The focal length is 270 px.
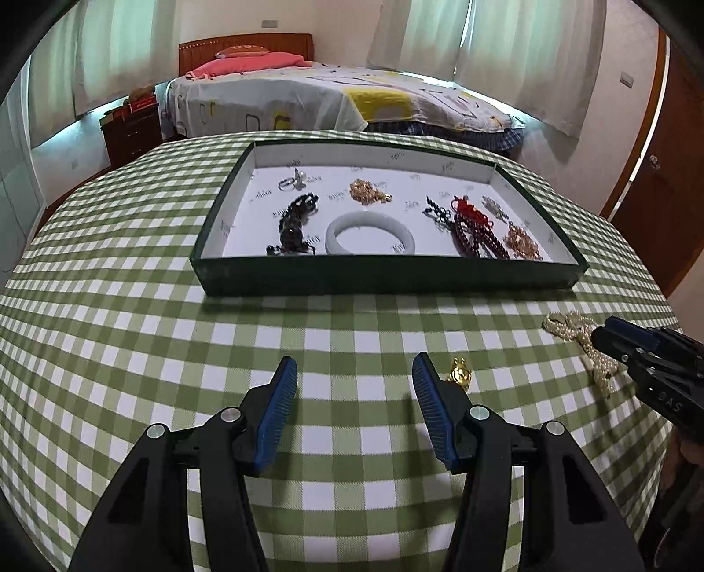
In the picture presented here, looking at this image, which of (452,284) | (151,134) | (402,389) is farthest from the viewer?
(151,134)

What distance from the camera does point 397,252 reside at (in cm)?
20.7

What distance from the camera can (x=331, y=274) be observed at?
157mm

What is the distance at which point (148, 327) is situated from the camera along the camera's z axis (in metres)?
0.138

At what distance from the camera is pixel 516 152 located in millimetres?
1345

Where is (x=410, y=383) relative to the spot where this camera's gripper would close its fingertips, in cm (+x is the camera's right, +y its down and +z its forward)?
(3.0, 1.4, 1.0)

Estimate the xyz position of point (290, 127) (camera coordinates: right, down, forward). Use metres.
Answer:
(-0.171, -0.436, 0.595)

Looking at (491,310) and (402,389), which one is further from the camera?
(491,310)

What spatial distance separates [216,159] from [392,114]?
0.455m

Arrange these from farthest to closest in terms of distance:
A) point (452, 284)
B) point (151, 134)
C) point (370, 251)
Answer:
1. point (151, 134)
2. point (370, 251)
3. point (452, 284)

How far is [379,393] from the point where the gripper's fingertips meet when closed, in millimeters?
22

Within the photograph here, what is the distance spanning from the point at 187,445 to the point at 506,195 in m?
0.394

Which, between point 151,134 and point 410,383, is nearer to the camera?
point 410,383

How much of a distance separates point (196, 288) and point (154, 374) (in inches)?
2.66

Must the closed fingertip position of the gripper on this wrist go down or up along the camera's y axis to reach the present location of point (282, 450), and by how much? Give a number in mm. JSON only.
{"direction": "down", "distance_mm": 40}

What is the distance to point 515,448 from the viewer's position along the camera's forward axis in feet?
0.203

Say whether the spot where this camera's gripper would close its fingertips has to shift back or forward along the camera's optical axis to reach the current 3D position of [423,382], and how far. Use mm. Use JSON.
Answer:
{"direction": "back", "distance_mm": 29}

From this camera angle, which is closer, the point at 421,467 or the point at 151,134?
the point at 421,467

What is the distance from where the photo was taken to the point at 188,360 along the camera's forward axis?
131mm

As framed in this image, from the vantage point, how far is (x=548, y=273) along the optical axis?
0.610 ft

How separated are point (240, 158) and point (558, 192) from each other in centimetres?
183.0

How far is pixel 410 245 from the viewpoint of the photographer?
8.16 inches

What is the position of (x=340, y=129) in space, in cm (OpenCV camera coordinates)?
(-3.3, -35.0, 49.5)

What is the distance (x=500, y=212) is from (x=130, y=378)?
1.254 feet

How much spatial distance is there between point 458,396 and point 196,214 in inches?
10.15

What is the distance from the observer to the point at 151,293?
0.156m

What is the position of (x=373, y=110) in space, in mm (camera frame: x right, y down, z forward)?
(39, -421, 514)
